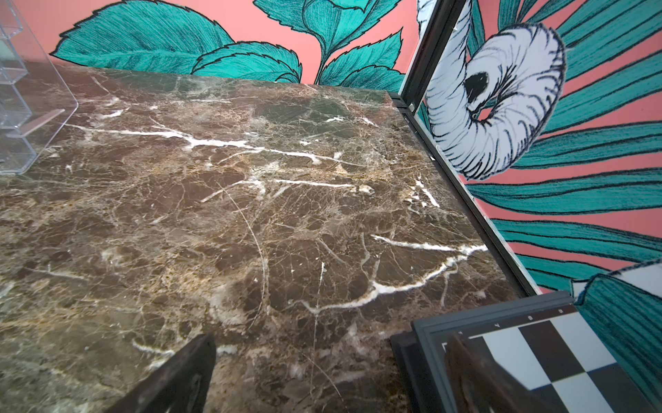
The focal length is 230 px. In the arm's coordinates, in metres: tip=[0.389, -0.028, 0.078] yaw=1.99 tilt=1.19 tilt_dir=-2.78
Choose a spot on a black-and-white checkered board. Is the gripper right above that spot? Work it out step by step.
Black-and-white checkered board: at (552, 353)
Going straight down, the gripper lands at: (311, 375)
Gap right in the picture ≈ 0.141 m
Gap up in the picture ≈ 0.006 m
Picture right, in the arm's axes = (cos(yaw), sin(yaw)) = (cos(1.99), sin(1.99)) = (-0.407, 0.913)
Picture up, in the arm's axes = (-sin(yaw), cos(yaw)) = (-0.913, -0.407)
Move = gap right · picture right + gap up · picture up = 0.141 · (-0.407, 0.913) + 0.006 · (-0.913, -0.407) = (-0.063, 0.126) m
Target = tip + move = (0.389, -0.028) + (-0.063, 0.126) = (0.326, 0.098) m
Distance to move = √((-0.063)² + 0.126²) = 0.141 m
Lined up (within 0.02 m)? 0.141 ≥ 0.02, so no
